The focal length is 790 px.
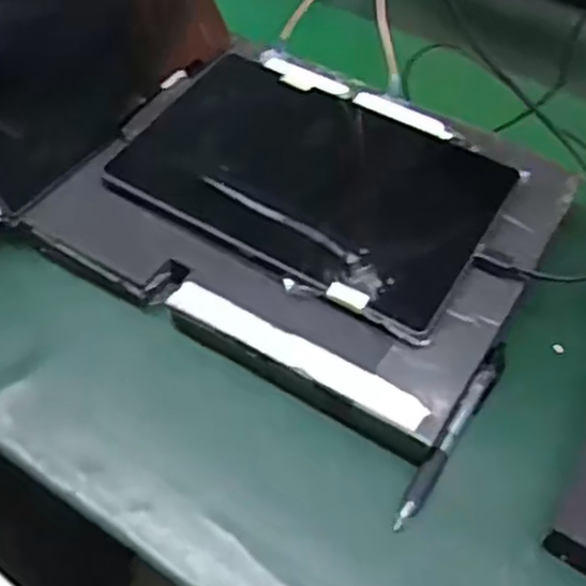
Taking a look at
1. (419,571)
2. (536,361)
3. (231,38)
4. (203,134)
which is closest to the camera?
(419,571)

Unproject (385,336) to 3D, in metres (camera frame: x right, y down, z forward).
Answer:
(0.056, 0.026, 0.489)

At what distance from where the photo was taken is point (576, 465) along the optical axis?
18.58 inches

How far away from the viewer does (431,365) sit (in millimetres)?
486

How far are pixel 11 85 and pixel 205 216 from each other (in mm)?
159

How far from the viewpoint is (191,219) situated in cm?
54.2

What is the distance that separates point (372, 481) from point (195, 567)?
0.11 metres

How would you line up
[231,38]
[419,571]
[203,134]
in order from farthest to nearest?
[231,38] > [203,134] > [419,571]

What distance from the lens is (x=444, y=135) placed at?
1.929 feet

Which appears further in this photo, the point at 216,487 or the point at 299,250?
the point at 299,250

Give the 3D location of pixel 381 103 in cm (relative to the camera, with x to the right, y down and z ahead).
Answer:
(6.8, -14.6, 60.3)

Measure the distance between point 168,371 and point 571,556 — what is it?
25.4cm

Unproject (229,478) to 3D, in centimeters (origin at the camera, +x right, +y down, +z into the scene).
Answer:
(-3.7, 10.8, 46.6)

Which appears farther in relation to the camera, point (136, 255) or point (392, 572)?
point (136, 255)

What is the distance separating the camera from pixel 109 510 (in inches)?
17.47

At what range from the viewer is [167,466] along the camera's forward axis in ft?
1.53

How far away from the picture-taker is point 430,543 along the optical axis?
44.1cm

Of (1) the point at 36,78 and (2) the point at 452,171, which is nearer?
(1) the point at 36,78

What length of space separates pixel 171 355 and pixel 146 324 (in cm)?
3.2

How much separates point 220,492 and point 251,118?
0.912 ft

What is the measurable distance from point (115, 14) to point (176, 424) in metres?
0.30

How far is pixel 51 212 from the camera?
21.08 inches

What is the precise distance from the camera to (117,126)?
571 mm
